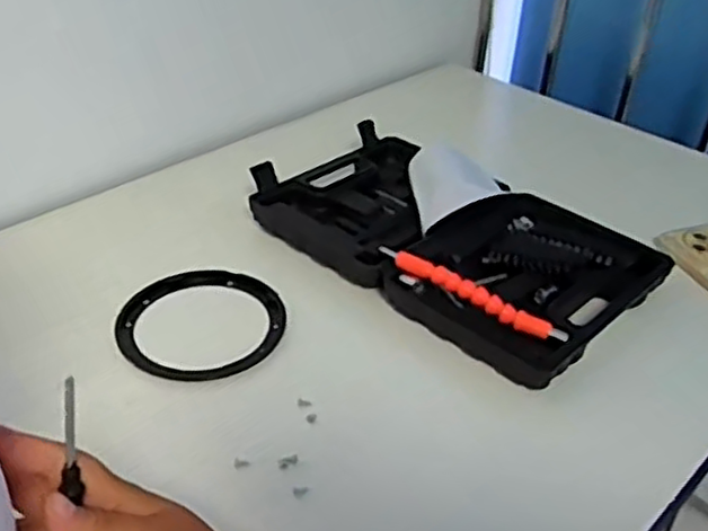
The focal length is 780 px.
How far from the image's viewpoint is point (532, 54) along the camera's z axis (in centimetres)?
126.4

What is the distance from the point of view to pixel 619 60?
1166 mm

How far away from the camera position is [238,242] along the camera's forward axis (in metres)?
0.765

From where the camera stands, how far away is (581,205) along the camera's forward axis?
1.185 m

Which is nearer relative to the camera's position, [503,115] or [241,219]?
[241,219]

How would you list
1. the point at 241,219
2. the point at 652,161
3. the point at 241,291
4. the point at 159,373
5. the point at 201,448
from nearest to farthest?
the point at 201,448 → the point at 159,373 → the point at 241,291 → the point at 241,219 → the point at 652,161

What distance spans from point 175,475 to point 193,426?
4.0 centimetres

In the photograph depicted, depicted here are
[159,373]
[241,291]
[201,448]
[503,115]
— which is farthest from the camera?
[503,115]

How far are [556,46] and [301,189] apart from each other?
619mm

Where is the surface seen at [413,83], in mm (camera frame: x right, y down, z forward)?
(90, -275, 1185)

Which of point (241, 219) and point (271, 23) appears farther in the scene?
point (271, 23)

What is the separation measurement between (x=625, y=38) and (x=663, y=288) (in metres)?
0.580

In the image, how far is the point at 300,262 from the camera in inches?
28.79

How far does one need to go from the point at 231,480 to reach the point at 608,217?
0.832 meters

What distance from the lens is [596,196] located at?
45.27 inches

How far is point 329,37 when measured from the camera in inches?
52.20

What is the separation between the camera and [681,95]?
3.602 feet

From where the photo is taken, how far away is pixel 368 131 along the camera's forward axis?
0.885 meters

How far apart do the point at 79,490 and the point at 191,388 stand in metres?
0.232

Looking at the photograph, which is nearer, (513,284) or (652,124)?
(513,284)

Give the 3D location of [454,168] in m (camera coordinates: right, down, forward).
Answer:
(0.099, -0.095, 0.763)

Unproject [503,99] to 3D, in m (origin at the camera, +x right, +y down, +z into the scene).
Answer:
(0.223, -0.247, 1.165)

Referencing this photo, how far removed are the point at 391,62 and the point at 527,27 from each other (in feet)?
0.746
